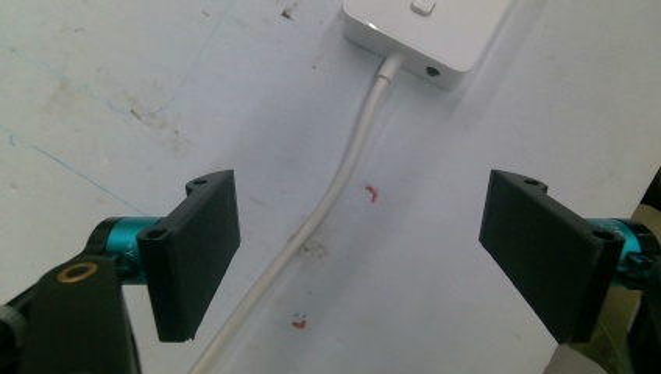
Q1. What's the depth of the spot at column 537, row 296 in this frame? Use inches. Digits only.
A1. 3.4

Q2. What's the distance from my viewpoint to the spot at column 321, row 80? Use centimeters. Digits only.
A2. 22.8

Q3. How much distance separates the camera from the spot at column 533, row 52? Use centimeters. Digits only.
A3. 21.8

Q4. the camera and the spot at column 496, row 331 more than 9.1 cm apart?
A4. Yes.

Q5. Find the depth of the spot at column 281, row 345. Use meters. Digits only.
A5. 0.218

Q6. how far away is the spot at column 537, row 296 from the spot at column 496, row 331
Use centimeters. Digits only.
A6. 14.7

